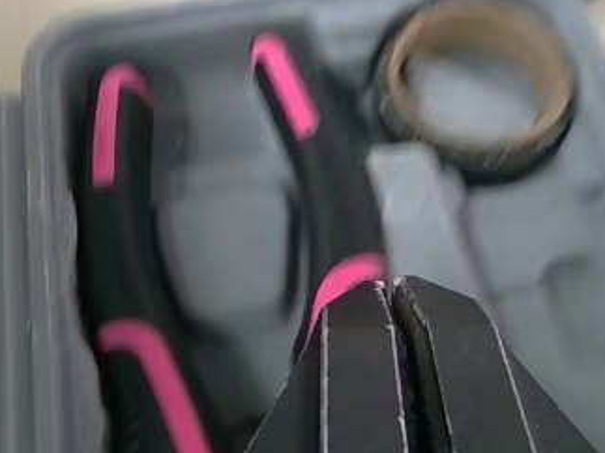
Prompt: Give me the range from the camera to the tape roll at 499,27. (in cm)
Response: 15

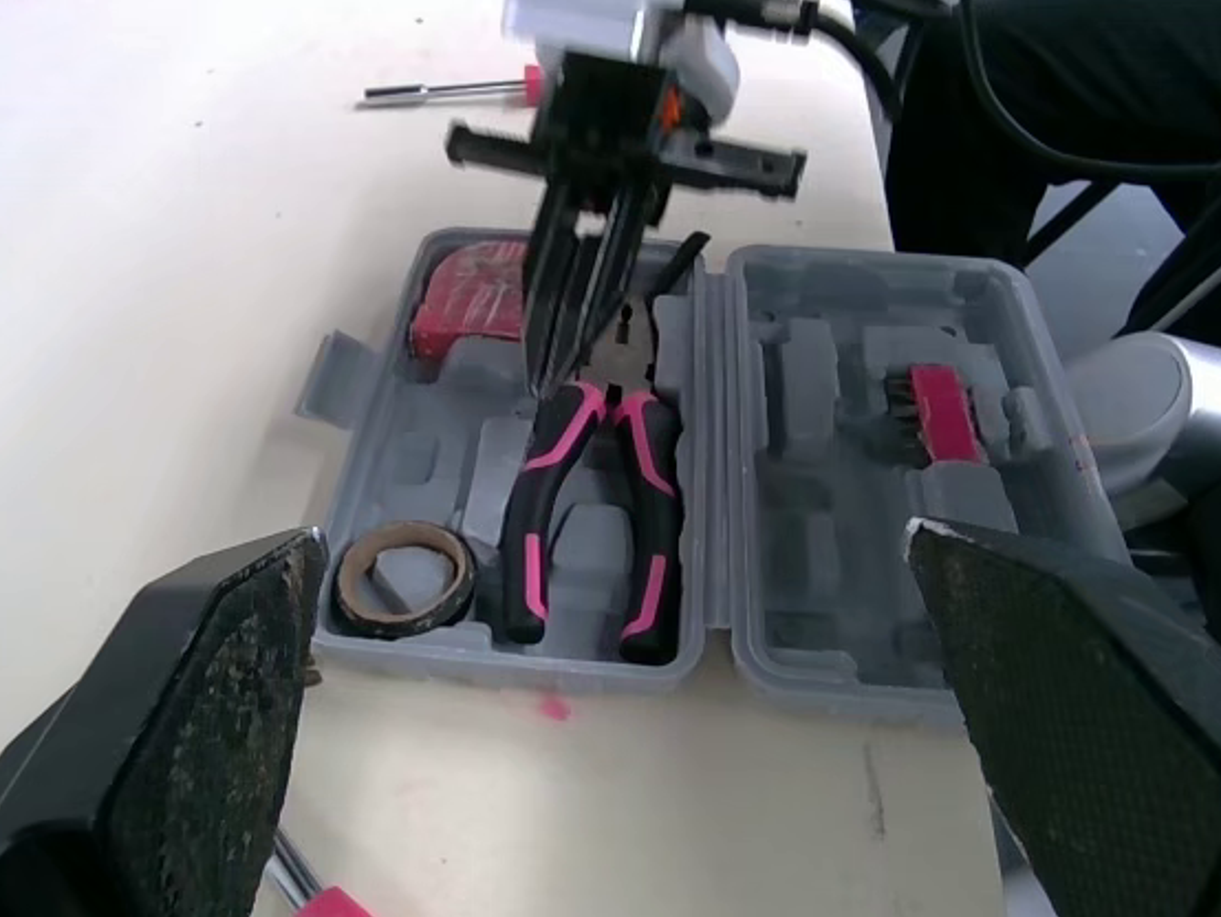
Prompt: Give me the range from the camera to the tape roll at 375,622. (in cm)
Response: 25

